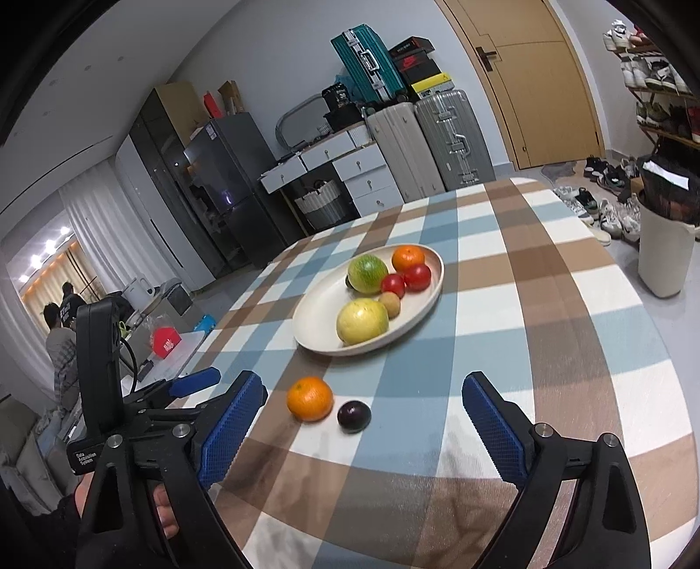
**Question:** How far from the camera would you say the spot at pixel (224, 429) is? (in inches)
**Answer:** 2.9in.

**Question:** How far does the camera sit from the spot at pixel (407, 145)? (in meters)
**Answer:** 1.633m.

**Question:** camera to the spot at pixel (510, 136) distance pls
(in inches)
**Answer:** 80.5in.

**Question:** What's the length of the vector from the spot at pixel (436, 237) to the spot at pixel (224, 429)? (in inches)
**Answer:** 16.2in.

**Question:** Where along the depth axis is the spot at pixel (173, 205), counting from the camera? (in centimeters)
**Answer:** 281.9cm.

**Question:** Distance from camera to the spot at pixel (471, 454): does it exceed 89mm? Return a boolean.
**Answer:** True

